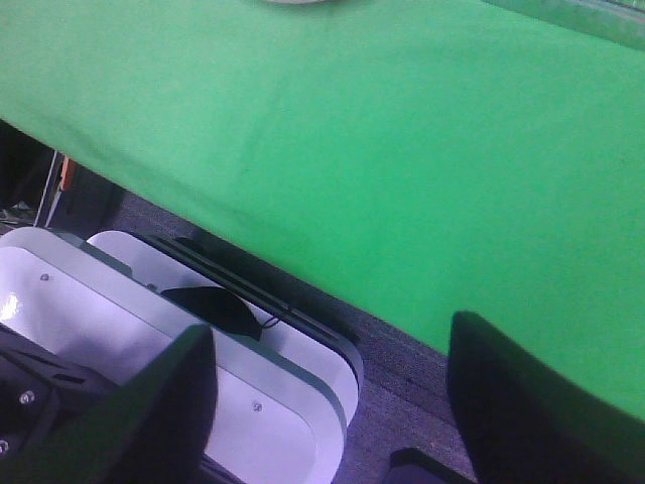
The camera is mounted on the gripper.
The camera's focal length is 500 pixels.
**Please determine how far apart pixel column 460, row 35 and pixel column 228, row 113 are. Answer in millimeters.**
174

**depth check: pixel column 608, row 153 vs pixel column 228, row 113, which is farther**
pixel column 228, row 113

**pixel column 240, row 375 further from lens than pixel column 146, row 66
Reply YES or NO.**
YES.

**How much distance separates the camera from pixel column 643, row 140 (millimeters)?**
324

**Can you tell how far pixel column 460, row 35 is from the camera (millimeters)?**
349

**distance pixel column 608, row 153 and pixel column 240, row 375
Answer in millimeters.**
435

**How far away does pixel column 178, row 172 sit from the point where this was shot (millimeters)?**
384

